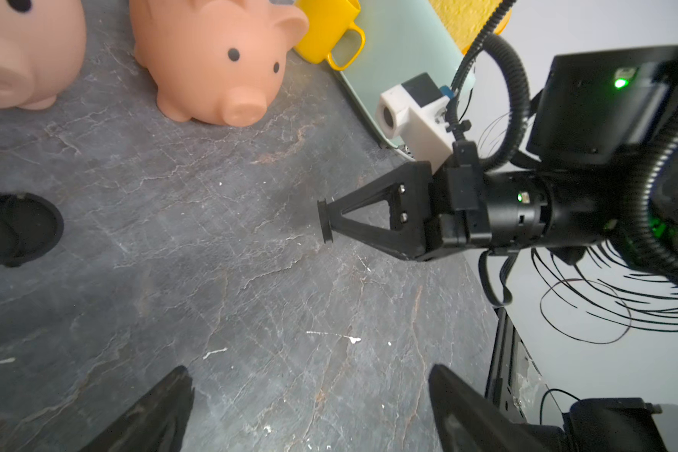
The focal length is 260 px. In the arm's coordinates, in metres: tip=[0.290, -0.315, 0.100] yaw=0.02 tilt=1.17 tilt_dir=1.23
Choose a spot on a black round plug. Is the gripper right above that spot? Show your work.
Black round plug: at (7, 228)
Going straight down, the gripper lands at: (209, 382)
Offset right in the image ≈ -0.114 m
Offset up in the image ≈ 0.057 m
Image right, in the arm's axes = (cos(yaw), sin(yaw)) = (cos(0.02), sin(0.02)) = (1.000, 0.020)
Image up, in the arm's axes = (-sin(yaw), cos(yaw)) = (-0.020, 1.000)
Move = offset right × image right + offset up × image up = -0.114 × (1.000, 0.020) + 0.057 × (-0.020, 1.000) = (-0.115, 0.055) m
Target = tip + move = (0.290, -0.315) + (-0.115, 0.055) = (0.175, -0.260) m
Distance to move = √((-0.115)² + 0.055²) = 0.127 m
Lined up (within 0.02 m)? 0.127 ≥ 0.02, so no
